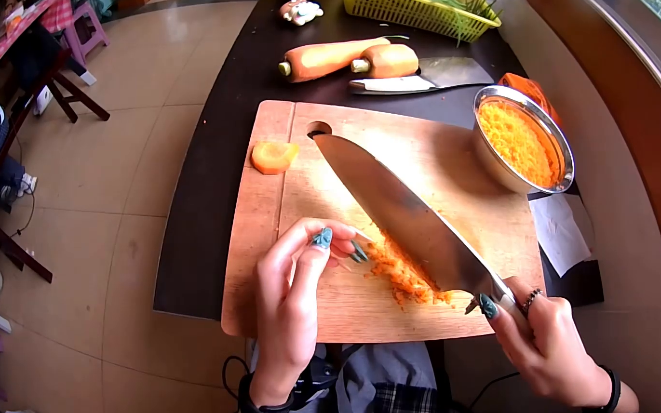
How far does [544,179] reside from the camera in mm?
297

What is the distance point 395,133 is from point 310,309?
236 mm

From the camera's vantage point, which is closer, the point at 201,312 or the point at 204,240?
the point at 201,312

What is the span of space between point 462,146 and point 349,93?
0.166m

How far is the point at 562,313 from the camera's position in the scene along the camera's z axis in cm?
14.8

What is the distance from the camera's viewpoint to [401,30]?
0.484 metres

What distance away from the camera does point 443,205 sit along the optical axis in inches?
11.78

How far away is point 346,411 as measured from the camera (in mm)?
406

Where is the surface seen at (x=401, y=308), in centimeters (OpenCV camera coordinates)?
(6.3, 9.1, 24.7)

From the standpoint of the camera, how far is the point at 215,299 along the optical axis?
23.6 cm

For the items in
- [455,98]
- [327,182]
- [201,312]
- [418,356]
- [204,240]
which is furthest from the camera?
[418,356]

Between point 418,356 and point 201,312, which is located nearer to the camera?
point 201,312

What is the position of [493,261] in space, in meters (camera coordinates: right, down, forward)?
(0.175, 0.058, 0.280)

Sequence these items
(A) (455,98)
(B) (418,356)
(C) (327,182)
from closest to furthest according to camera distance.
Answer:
(C) (327,182), (A) (455,98), (B) (418,356)

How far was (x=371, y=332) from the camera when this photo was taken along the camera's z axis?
235 millimetres

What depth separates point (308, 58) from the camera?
342mm

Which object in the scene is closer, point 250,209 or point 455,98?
point 250,209

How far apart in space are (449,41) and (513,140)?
335mm

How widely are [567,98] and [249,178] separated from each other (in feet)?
2.062

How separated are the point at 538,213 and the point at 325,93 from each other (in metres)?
0.340

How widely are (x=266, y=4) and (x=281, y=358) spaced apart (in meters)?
0.606

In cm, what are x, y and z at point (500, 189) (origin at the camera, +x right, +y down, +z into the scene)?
(20.9, -2.3, 32.4)

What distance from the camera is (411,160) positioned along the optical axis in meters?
0.321
